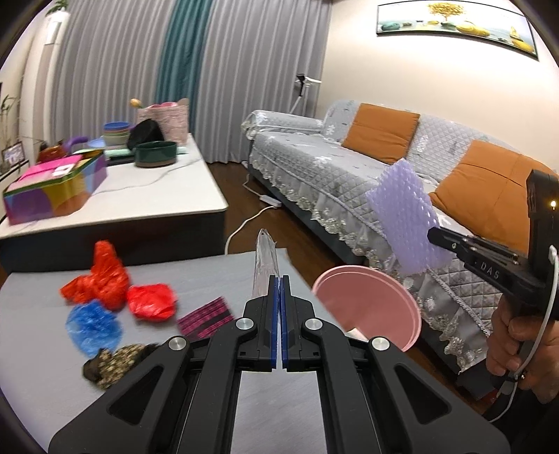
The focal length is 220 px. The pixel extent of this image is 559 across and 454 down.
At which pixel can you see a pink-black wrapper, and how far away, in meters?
(206,316), 0.252 meters

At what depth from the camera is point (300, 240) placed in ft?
3.53

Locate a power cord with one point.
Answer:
(252,218)

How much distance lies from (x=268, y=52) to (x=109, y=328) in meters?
2.46

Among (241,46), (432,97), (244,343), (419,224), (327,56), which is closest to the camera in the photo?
(244,343)

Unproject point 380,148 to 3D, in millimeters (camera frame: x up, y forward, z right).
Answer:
(504, 1202, 643)

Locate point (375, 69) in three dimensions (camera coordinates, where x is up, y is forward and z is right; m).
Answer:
(1.347, 1.328, 0.813)

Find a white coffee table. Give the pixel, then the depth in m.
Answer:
(140, 199), 0.342 m

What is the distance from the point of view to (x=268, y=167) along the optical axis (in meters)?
1.41

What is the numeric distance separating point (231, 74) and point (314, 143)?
1225 millimetres

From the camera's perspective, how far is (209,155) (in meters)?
2.05

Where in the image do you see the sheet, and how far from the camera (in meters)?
(405,217), 0.227 meters

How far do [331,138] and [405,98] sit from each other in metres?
0.75

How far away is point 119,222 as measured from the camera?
279 mm

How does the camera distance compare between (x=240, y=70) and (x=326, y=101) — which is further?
(x=326, y=101)

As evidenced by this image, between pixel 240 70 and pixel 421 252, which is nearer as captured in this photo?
pixel 421 252

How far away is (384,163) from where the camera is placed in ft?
3.77

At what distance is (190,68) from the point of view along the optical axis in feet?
4.78

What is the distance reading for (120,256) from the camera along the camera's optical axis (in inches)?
11.86

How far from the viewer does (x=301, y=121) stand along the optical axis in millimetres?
1745

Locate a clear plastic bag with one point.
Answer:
(265, 265)

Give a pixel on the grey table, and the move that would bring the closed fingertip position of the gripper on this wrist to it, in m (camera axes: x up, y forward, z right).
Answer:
(210, 276), offset (-0.048, 0.217, -0.119)

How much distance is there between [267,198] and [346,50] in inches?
70.40
